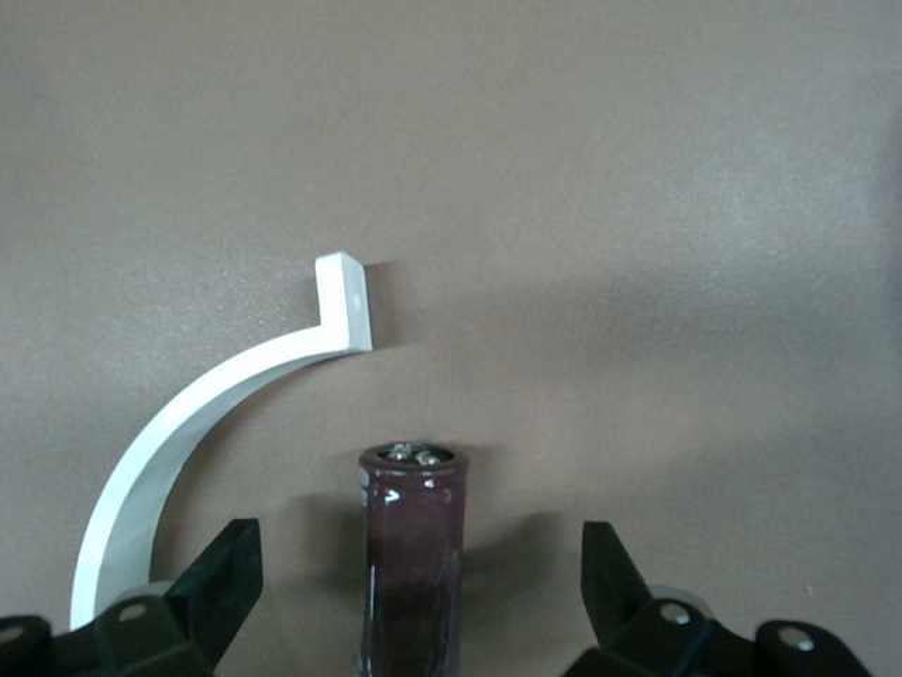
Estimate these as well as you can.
Suppose I rotate this shot 90° counterclockwise to make it portrait. Will the electrolytic capacitor sit lower or higher in the frame than the white curved strip?
A. higher
B. lower
Answer:
A
Suppose the picture is mirrored top-to-bottom. Is the electrolytic capacitor then to the right or left of the white curved strip?
A. right
B. left
Answer:
A
